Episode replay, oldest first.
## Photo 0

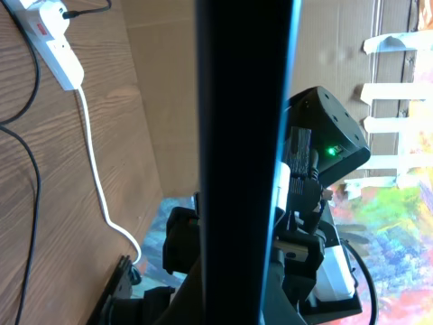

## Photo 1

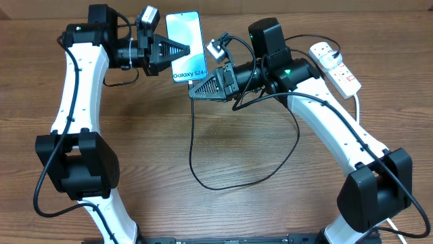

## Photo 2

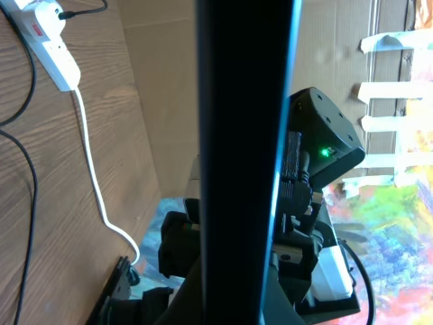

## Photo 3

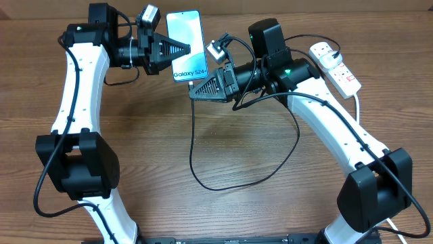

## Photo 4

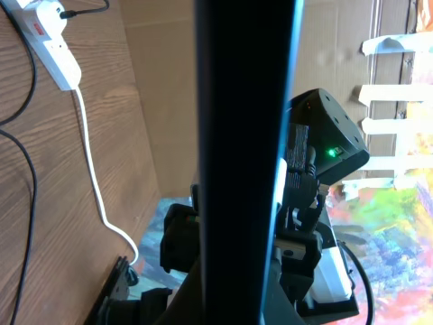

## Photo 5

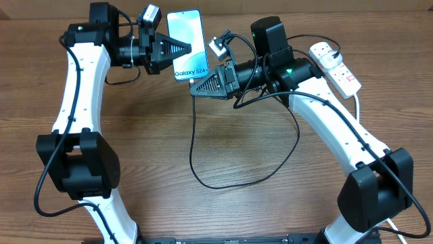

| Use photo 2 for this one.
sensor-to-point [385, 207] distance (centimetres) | 110.4 |
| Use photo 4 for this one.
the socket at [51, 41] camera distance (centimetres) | 48.6 |
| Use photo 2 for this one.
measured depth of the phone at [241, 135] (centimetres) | 4.7 |
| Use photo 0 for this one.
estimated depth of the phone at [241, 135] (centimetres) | 4.8 |
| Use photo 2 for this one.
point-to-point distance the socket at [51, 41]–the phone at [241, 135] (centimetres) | 56.1 |
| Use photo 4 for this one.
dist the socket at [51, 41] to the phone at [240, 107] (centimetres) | 55.5 |
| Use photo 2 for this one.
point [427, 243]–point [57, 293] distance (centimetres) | 131.0 |
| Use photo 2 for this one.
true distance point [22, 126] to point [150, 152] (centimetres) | 59.1 |
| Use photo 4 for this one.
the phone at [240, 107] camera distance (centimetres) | 4.6 |
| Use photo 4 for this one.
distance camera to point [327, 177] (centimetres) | 24.6 |
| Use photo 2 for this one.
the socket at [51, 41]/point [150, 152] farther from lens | point [150, 152] |
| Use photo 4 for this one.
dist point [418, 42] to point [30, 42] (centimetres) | 98.8 |
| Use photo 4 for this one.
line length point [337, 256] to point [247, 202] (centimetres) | 32.6 |
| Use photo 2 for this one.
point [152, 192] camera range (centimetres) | 99.6 |
